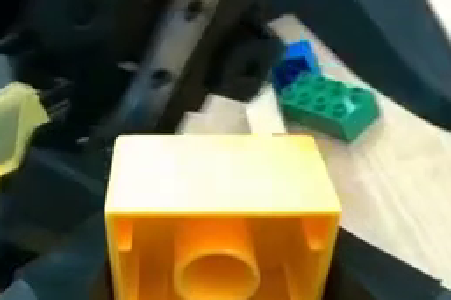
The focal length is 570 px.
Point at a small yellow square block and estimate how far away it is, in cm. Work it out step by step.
Pixel: (223, 209)
Endpoints: (109, 248), (332, 248)
Apparent size = 332 - 109 = 223 px
Real size ≈ 3.1 cm
Distance = focal length × real size / apparent size = 570 × 3.1 / 223 = 7.9 cm
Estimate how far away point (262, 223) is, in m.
0.082
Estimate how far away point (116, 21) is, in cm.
14.3
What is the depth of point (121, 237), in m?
0.079
